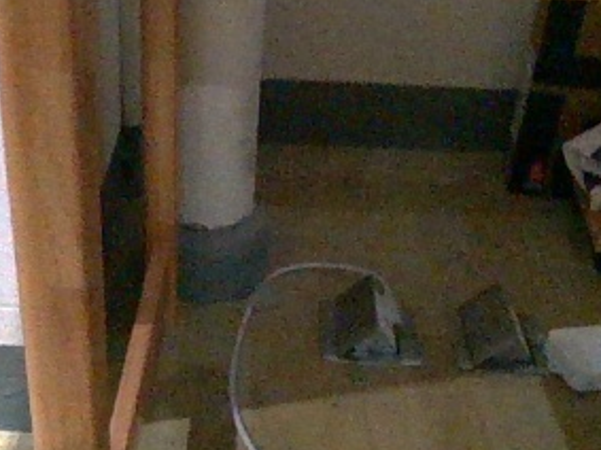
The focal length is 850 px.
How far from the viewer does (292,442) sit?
823 mm

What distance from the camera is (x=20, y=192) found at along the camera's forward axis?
36.9cm

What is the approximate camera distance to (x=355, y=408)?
0.860 m

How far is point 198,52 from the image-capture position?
84.7cm

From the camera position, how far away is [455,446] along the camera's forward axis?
0.838m

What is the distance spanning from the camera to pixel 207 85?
2.871 ft
